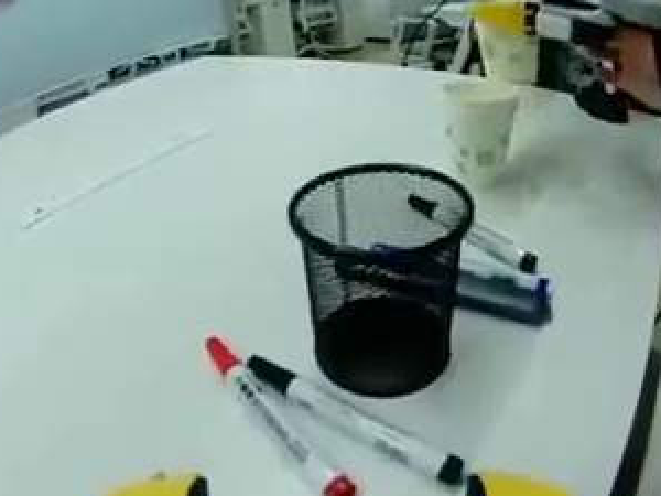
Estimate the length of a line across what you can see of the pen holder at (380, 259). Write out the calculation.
True span ≈ 12.8 cm
Edge pixels: (381, 164), (381, 395)
Span in the image = 395 − 164 = 231 px
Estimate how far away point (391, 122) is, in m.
0.612
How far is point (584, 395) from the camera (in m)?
0.229
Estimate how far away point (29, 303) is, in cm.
33.9
